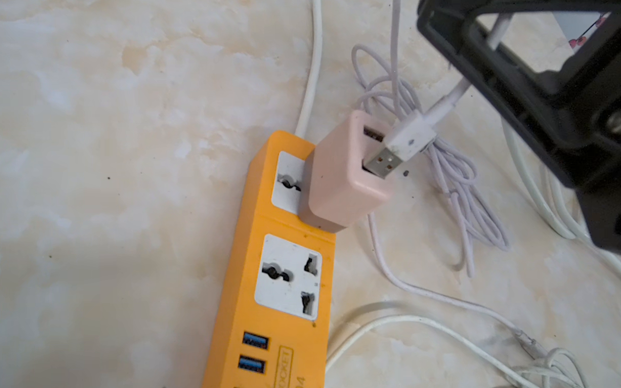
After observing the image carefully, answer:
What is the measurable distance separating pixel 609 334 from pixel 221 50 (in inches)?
15.86

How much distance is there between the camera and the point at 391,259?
0.248 meters

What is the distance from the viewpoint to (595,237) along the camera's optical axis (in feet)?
0.386

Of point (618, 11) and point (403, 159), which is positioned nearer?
point (618, 11)

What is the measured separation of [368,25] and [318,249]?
0.834ft

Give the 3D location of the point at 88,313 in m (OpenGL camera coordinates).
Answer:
(-0.102, -0.051, -0.141)

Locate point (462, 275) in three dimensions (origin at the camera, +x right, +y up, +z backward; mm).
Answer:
(112, -60, -278)

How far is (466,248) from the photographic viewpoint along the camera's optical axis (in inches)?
11.31

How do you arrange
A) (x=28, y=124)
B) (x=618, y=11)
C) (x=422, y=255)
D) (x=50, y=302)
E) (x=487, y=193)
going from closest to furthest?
(x=618, y=11)
(x=50, y=302)
(x=28, y=124)
(x=422, y=255)
(x=487, y=193)

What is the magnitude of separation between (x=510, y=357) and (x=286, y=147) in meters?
0.221

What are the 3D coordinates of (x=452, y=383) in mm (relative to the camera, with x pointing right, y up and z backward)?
(90, -116, -230)

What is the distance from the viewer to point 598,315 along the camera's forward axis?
1.132 feet

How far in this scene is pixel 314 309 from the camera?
0.538 feet

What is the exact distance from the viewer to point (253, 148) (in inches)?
8.93

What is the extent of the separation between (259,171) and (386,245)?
113mm

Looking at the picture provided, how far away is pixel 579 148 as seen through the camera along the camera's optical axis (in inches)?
4.67

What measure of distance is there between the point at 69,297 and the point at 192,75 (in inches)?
5.84

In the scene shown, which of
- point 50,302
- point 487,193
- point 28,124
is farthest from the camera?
point 487,193

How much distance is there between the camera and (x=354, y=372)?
0.197 m

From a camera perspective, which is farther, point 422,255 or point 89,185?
point 422,255

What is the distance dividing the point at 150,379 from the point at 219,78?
180 millimetres

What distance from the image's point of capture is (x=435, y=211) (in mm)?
292

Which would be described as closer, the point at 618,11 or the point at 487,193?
the point at 618,11
